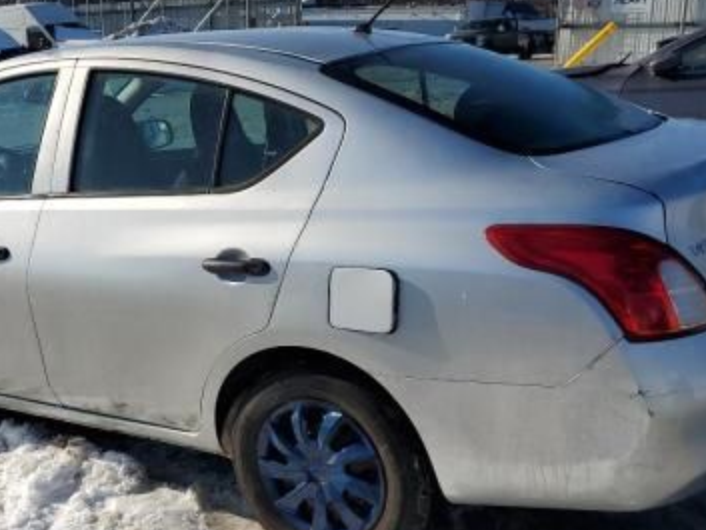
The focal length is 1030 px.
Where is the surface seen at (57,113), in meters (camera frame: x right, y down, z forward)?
(-1.08, -0.55, 3.67)

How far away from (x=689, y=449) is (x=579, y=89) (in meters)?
1.61

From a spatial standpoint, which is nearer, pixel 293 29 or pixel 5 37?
pixel 293 29

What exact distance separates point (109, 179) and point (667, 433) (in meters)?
1.97

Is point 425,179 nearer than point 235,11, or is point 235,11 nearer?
point 425,179

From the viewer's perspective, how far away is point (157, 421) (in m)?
3.45

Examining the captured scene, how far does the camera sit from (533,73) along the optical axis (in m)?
3.93

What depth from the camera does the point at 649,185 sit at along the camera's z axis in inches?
113

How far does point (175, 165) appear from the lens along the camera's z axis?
11.2 ft

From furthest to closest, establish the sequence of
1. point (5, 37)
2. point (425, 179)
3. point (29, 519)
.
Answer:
point (5, 37), point (29, 519), point (425, 179)

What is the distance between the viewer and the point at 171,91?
3504 millimetres

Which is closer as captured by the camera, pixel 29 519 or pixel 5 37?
pixel 29 519

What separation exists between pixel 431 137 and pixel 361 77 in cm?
40

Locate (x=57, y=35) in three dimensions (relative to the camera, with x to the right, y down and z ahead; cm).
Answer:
(-938, -731, 3208)

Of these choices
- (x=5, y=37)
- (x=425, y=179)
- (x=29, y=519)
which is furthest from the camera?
(x=5, y=37)

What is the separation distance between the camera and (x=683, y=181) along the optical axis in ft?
9.62

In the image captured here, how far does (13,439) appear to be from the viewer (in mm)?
4120

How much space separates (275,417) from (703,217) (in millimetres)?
1353

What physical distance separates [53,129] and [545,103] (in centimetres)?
173

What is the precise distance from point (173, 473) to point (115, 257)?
101 cm

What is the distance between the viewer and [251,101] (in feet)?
10.8

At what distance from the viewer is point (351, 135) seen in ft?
10.2

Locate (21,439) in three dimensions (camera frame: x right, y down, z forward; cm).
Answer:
(-137, 72, 412)
